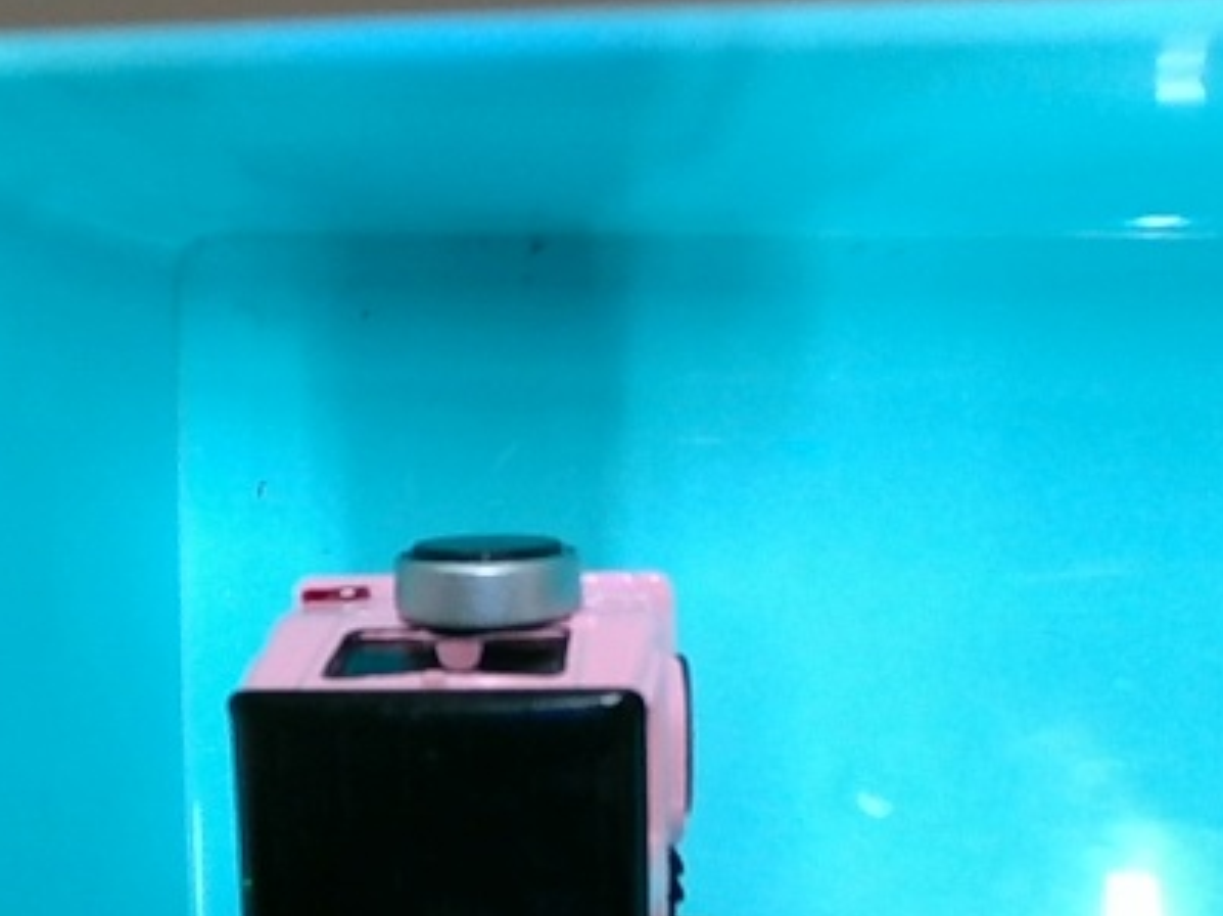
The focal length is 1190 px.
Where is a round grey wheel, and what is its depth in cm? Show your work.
Location: (488, 580)
Opposite edges: (396, 587), (579, 580)
Apparent size = sqrt((579 - 396)**2 + (587 - 580)**2) = 183 px
Real size ~ 1.9 cm
Distance from the camera = focal length * real size / apparent size = 1190 * 1.9 / 183 = 12.4 cm
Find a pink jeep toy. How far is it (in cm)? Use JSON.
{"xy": [626, 657], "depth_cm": 11.4}
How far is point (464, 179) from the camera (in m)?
0.164
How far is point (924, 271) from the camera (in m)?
0.183
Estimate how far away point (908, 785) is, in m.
0.194
